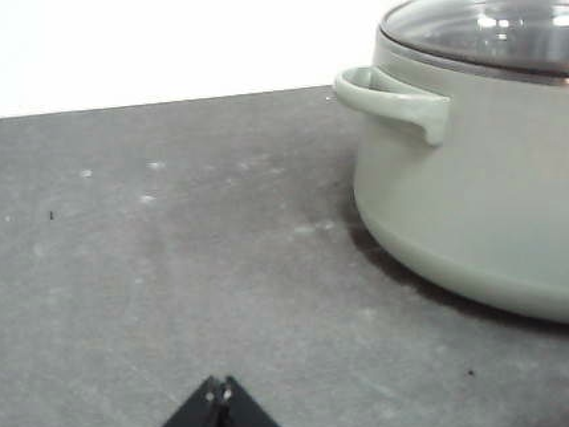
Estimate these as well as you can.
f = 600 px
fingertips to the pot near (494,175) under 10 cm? No.
